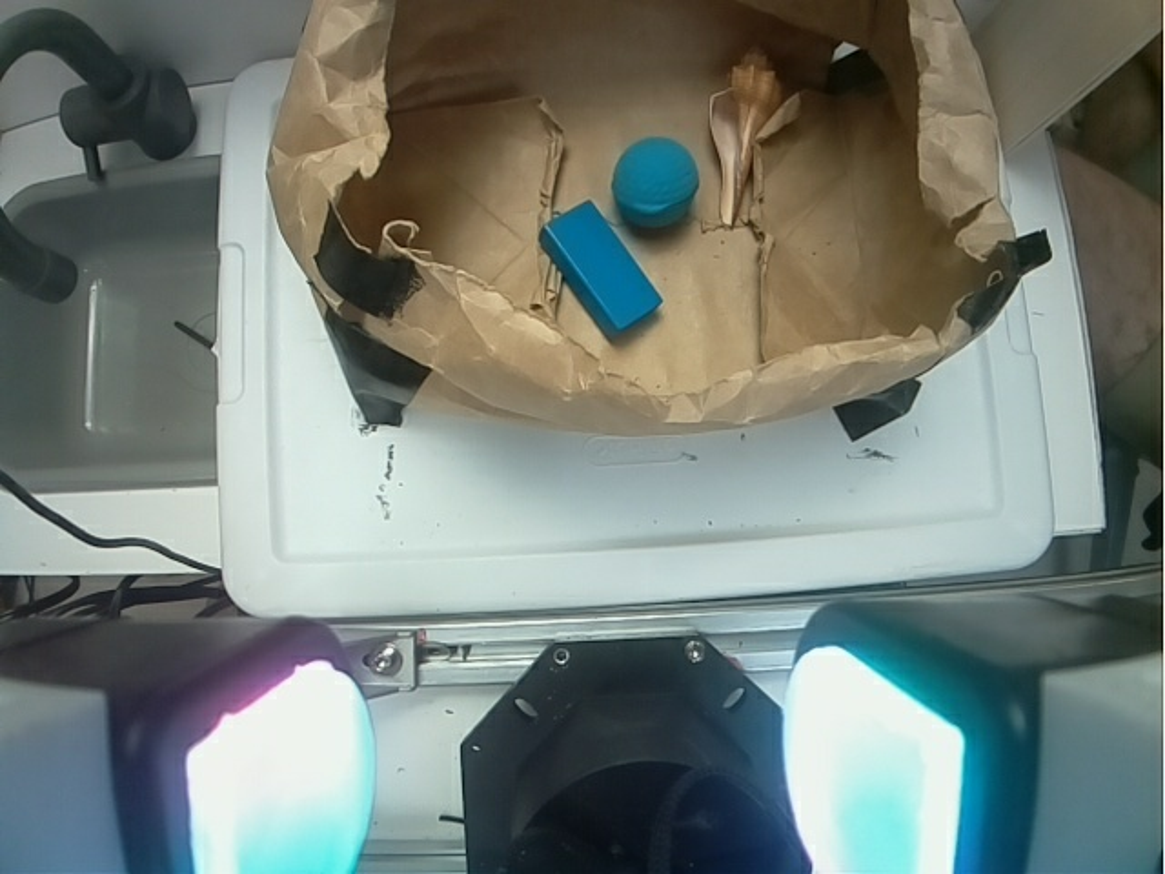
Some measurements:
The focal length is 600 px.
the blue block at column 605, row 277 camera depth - 28.0 centimetres.
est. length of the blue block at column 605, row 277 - 6.1 centimetres.
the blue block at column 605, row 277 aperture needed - 3.1 centimetres.
